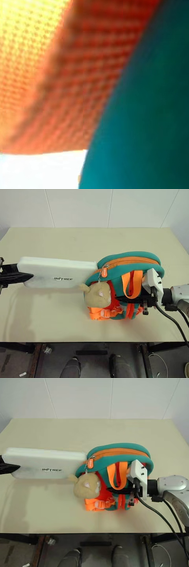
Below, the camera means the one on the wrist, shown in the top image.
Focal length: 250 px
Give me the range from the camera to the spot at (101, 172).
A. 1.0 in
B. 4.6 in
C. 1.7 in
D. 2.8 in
D.
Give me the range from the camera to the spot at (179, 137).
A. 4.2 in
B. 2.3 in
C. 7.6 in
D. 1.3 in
B.
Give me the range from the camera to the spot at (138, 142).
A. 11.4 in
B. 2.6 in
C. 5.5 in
B.
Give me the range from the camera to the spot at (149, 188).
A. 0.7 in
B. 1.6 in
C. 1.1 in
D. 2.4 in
D.
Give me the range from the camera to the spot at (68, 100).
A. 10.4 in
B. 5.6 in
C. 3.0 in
C.
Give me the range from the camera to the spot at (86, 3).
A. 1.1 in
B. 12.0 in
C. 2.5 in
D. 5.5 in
C.
